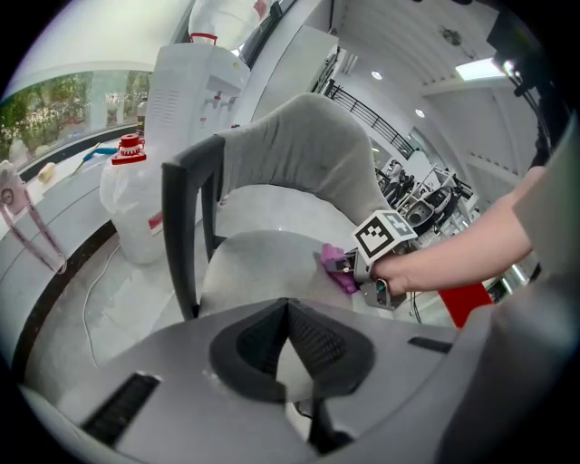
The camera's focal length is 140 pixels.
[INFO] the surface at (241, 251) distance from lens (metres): 0.27
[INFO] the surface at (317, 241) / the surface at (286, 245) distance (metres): 0.13
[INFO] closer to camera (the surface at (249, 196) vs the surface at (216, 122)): surface at (216, 122)
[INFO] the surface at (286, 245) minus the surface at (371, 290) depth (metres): 0.14
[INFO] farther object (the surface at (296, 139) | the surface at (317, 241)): surface at (317, 241)
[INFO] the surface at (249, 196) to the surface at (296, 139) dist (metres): 1.00
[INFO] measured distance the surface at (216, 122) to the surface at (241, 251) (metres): 0.57
